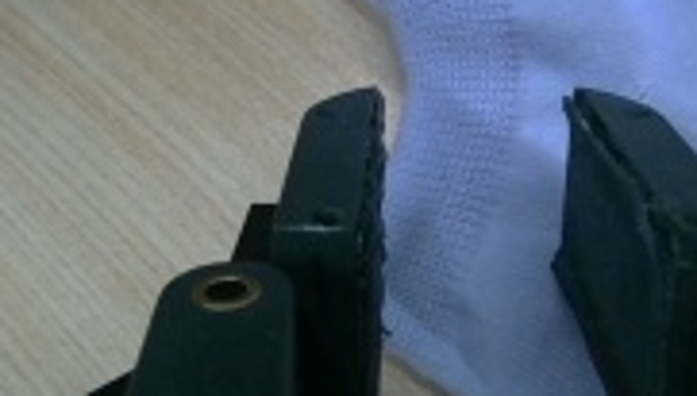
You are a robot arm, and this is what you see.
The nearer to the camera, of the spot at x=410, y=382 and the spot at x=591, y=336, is the spot at x=591, y=336.
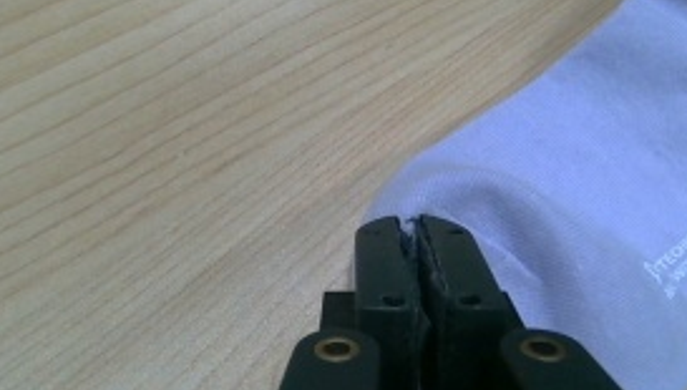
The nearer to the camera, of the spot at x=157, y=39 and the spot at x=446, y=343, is the spot at x=446, y=343.
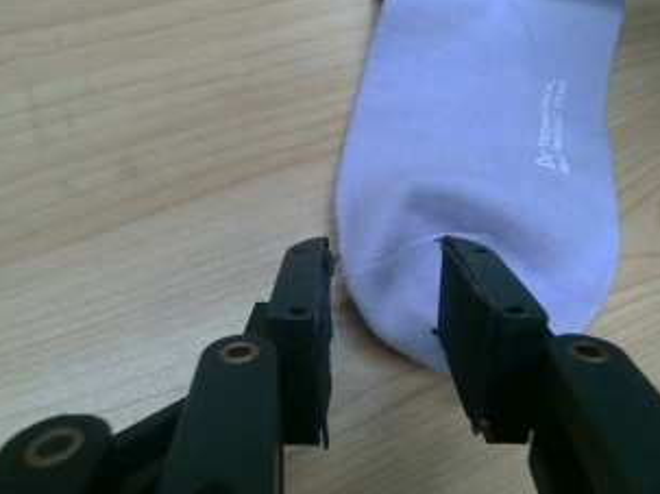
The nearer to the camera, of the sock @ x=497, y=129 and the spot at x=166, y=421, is the spot at x=166, y=421.
